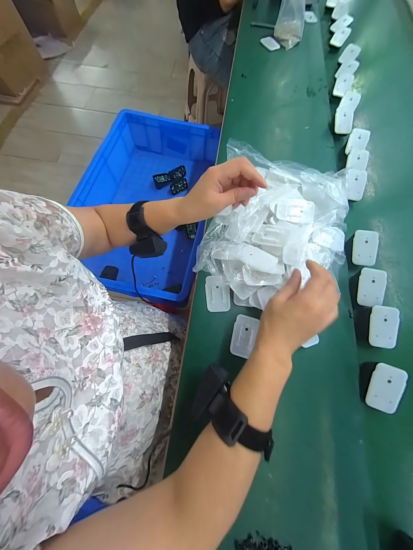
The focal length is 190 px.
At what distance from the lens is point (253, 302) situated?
35.6cm

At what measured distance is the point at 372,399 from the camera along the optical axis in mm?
296

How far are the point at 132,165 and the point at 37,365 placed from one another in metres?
0.799

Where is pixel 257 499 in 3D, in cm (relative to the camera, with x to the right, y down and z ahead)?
(7.2, 31.8, 27.4)

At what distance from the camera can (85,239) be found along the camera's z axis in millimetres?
312

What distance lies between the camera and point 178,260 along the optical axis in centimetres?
65.2

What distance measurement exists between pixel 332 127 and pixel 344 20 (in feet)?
1.461

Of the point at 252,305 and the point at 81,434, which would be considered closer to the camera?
the point at 81,434

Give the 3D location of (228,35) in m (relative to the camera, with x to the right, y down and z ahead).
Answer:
(0.097, -1.078, 0.871)

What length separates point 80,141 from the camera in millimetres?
1375

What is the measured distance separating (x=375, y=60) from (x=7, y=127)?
229.0 cm

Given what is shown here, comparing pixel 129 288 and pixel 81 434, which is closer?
pixel 81 434

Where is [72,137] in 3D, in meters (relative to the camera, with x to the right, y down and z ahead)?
(-0.940, -0.967, 1.360)

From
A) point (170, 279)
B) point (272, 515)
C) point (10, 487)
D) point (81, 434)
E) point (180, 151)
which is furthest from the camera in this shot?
point (180, 151)

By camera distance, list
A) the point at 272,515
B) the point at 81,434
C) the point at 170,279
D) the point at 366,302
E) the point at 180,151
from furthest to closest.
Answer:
the point at 180,151 > the point at 170,279 > the point at 366,302 > the point at 272,515 > the point at 81,434

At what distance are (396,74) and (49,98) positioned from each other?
217.1cm

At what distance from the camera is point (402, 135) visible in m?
1.254

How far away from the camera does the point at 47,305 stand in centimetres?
19.4

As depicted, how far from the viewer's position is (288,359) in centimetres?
23.0

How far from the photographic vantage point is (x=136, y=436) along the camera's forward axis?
312 mm

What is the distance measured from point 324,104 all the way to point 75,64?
6.717 ft

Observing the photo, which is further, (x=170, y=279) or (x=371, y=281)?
(x=170, y=279)

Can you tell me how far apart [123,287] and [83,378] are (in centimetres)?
28.2
